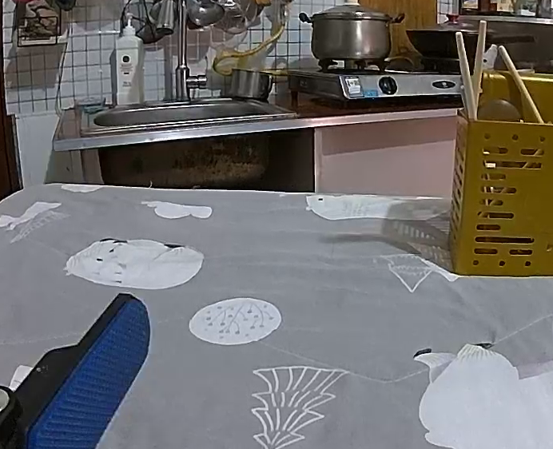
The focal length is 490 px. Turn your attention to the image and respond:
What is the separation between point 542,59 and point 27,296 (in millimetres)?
2310

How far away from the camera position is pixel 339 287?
0.377m

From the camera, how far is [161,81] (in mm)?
1555

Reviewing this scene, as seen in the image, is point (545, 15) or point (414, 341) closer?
point (414, 341)

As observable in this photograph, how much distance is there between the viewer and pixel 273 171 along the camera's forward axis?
1.351 metres

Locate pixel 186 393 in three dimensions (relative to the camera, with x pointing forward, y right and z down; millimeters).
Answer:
(263, -52, 95)

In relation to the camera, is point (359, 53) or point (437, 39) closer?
point (359, 53)

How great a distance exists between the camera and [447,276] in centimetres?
38.0

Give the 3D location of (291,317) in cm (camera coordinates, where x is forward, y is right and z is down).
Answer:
(33.9, 0.9, 6.5)

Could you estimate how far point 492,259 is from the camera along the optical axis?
37.8cm

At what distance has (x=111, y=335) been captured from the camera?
3.94 inches

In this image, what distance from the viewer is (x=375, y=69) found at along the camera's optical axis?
1.427 meters

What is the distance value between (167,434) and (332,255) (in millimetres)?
237

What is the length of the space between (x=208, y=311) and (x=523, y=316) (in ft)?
0.733

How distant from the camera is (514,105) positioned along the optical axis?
1.316 feet

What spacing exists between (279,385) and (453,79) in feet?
4.494

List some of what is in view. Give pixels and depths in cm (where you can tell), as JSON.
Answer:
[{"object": "pot", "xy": [353, 34], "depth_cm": 135.3}, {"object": "yellow perforated utensil holder", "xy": [543, 199], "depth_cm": 35.1}, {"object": "grey printed cloth", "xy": [286, 290], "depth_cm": 37.5}, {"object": "sink", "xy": [182, 114]}]

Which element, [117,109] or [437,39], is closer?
[117,109]
